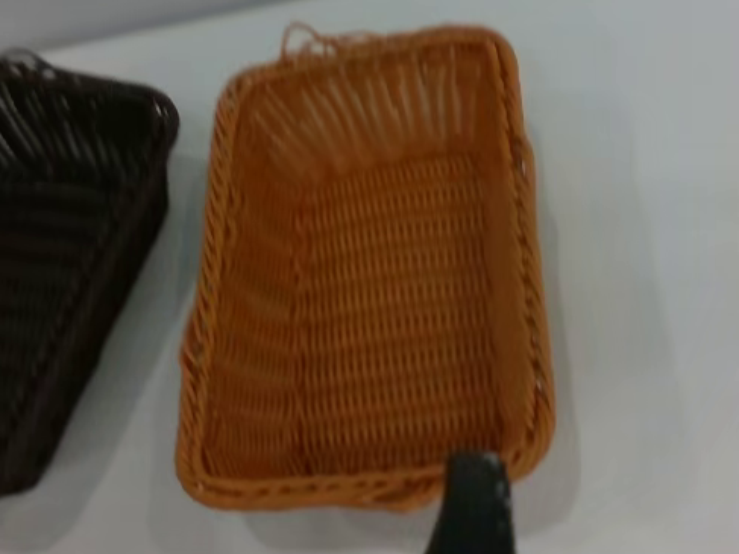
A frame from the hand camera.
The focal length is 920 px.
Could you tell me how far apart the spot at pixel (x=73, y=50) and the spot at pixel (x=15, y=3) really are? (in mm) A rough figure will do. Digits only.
59
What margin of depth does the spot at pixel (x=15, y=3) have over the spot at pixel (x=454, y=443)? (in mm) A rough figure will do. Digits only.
244
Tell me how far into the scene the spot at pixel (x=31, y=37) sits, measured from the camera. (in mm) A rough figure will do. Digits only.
815
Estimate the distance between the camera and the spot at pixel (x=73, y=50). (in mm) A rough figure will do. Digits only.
813
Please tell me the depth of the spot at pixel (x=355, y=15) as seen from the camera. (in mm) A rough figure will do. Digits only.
740
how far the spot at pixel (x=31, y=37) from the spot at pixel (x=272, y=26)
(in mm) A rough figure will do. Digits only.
223
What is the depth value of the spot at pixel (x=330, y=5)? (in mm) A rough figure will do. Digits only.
754
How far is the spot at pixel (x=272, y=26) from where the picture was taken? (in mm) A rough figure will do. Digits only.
760
